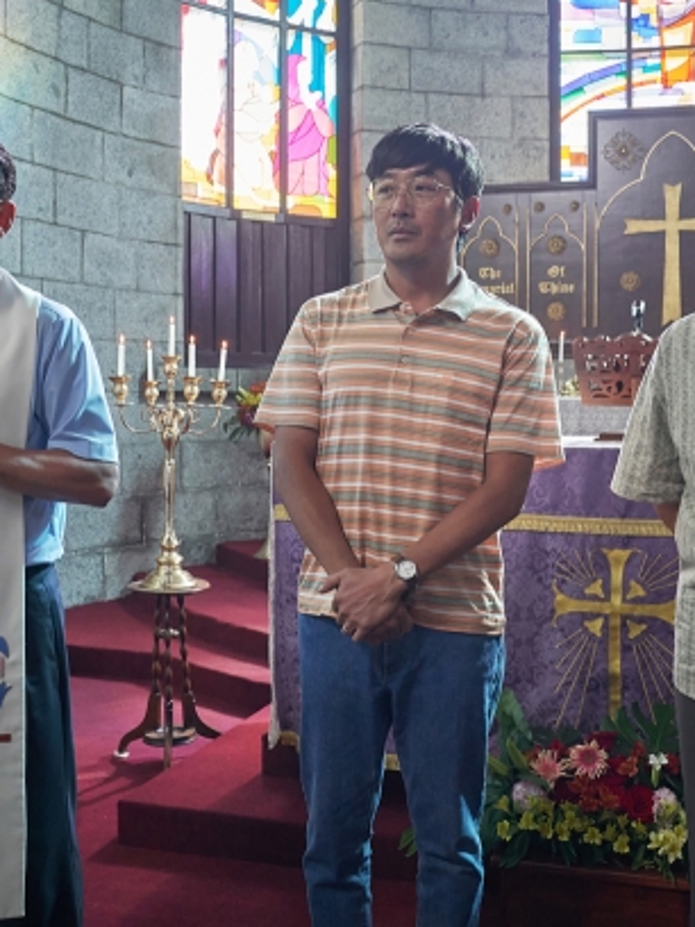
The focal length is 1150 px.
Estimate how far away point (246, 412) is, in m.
6.252
